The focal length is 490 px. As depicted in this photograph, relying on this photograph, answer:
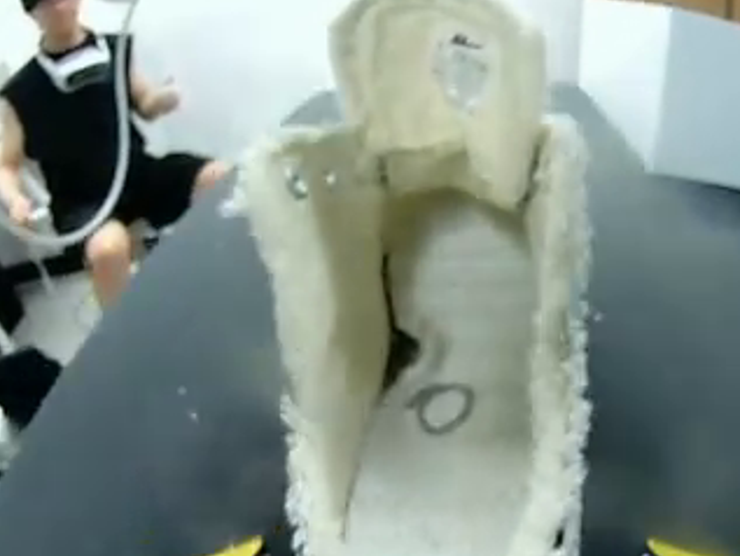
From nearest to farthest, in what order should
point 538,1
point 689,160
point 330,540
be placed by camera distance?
point 330,540, point 689,160, point 538,1

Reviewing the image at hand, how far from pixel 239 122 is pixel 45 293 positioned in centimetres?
125.5

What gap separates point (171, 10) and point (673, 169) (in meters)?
1.722

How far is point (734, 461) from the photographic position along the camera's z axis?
0.440 feet

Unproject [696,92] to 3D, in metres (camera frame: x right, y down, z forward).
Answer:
(0.235, -0.157, 0.301)

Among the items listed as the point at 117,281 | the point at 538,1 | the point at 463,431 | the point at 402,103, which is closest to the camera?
the point at 463,431

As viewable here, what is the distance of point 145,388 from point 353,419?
122mm

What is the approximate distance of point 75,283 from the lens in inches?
78.48

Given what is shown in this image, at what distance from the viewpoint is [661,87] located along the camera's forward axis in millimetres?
313

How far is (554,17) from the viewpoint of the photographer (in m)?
1.284

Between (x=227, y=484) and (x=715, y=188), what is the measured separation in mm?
397

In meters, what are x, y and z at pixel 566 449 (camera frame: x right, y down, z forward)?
(0.042, 0.036, 0.095)

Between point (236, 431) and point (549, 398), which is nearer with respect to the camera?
point (549, 398)

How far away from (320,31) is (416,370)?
1.548m

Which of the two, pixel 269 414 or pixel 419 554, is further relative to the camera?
pixel 269 414

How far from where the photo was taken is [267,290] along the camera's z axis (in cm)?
26.5

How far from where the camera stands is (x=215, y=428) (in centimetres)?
18.7

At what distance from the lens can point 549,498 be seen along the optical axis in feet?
0.294

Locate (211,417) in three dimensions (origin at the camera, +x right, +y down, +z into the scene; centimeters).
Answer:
(-6.7, 5.4, 19.3)

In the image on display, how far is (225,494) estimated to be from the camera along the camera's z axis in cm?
16.0

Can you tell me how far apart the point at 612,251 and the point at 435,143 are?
5.30 inches

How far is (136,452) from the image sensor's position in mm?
182
